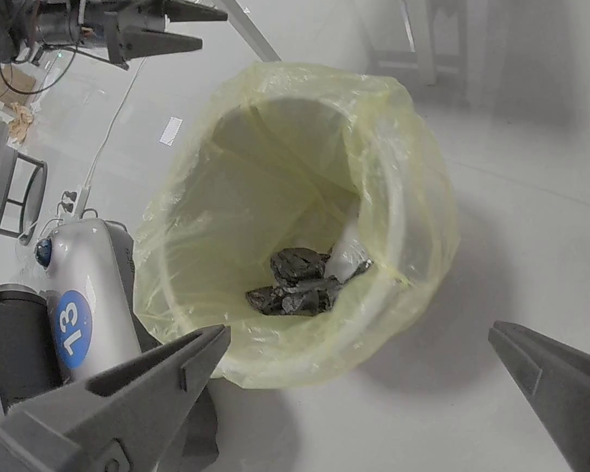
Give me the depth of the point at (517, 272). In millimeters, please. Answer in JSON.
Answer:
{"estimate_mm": 299}
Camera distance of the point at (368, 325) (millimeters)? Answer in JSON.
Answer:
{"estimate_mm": 168}
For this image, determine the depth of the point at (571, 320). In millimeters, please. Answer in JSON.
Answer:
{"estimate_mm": 252}
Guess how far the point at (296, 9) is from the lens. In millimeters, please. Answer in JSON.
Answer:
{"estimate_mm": 590}
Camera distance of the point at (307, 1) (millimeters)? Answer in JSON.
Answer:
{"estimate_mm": 579}
